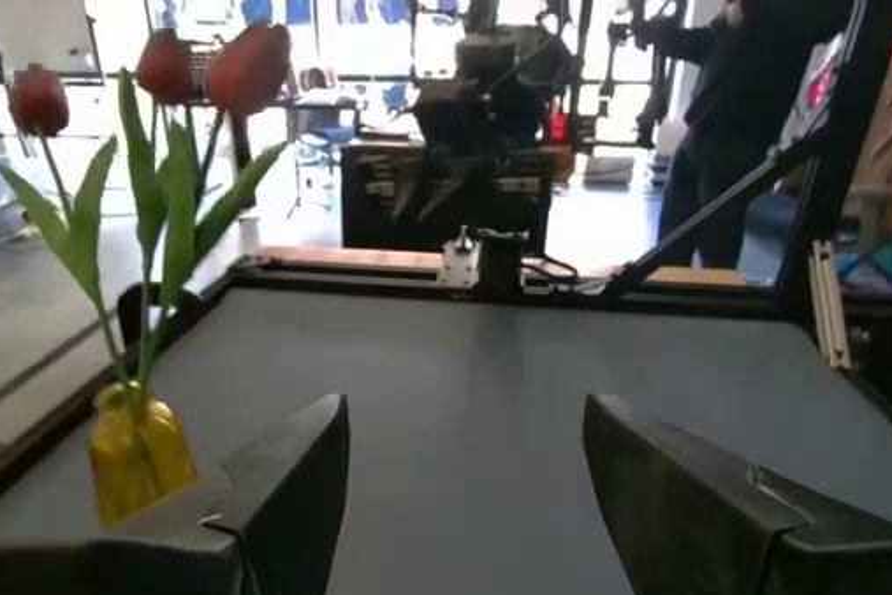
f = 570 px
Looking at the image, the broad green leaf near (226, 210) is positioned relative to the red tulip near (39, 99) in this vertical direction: down.
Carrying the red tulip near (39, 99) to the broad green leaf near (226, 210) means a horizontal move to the right in the frame.
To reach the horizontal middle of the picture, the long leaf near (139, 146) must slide right.
